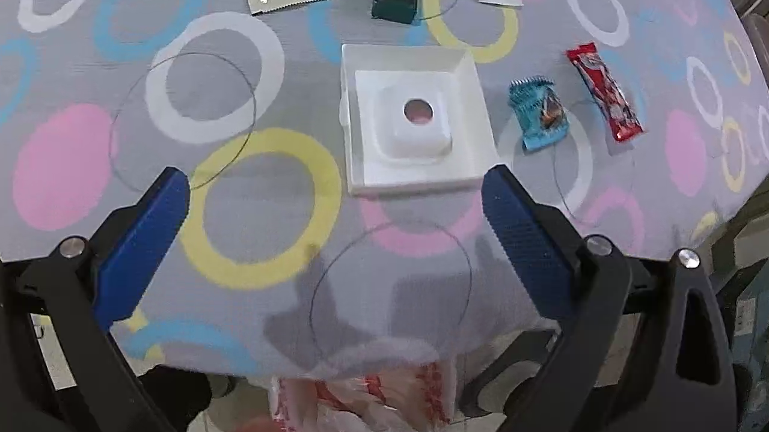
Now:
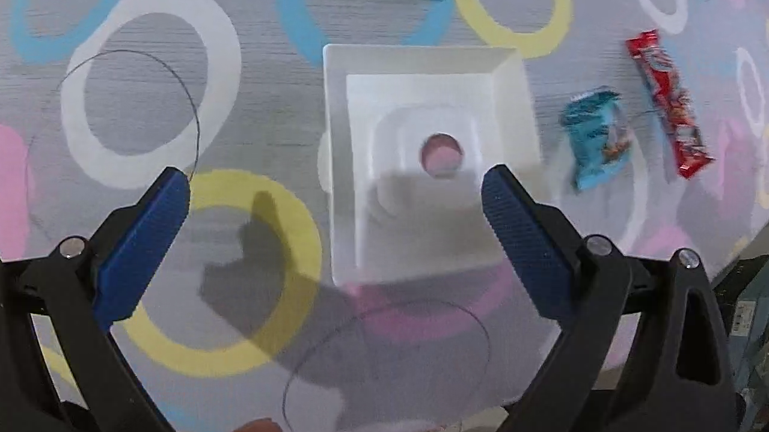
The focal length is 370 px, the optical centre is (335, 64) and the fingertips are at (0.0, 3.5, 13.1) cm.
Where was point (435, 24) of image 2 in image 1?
[414, 40]
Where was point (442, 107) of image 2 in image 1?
[419, 85]
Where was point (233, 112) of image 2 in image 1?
[280, 93]
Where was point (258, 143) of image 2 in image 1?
[297, 112]
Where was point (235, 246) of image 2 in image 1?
[279, 180]
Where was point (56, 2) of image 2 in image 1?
[138, 18]
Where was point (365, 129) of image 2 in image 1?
[368, 97]
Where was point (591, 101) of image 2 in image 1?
[529, 85]
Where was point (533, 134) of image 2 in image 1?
[483, 104]
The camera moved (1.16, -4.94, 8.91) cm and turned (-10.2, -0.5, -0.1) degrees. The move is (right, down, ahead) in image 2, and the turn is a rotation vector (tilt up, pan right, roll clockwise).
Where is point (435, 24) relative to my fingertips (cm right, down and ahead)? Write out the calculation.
In image 1: (414, 40)
Lens distortion: small
Corrected for the turn = (414, 40) rotated by (10.2, 0.5, 0.1) degrees = (420, -28)
Shift in y = -28 − 24 = -52 px
Pixels from centre = -28 − 64 = -92 px
Depth = (focal length × move down − pixels from centre × move ahead) ÷ shift = (370 × (-4.94) − (-92) × 8.91) ÷ (-52) = (-1827.8 − (-819.72)) ÷ (-52) = -1008.08 ÷ (-52) = 19.4 cm
Right of the camera ≈ 5.4 cm
Down from the camera ≈ -2.2 cm
Offset = (right, down, depth) − fingertips = (5.4, -2.2, 19.4) − (0.0, 3.5, 13.1) = (5.4, -5.7, 6.3) cm
Is that point where the fingertips would close? no
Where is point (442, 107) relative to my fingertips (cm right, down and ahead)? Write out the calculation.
In image 1: (419, 85)
Lens distortion: small
Corrected for the turn = (419, 85) rotated by (10.2, 0.5, 0.1) degrees = (423, 19)
Shift in y = 19 − 107 = -88 px
Pixels from centre = 19 − 64 = -45 px
Depth = (focal length × move down − pixels from centre × move ahead) ÷ shift = (370 × (-4.94) − (-45) × 8.91) ÷ (-88) = (-1827.8 − (-400.95)) ÷ (-88) = -1426.85 ÷ (-88) = 16.2 cm
Right of the camera ≈ 4.9 cm
Down from the camera ≈ 2.0 cm
Offset = (right, down, depth) − fingertips = (4.9, 2.0, 16.2) − (0.0, 3.5, 13.1) = (4.9, -1.5, 3.1) cm
Is that point where the fingertips would close? no
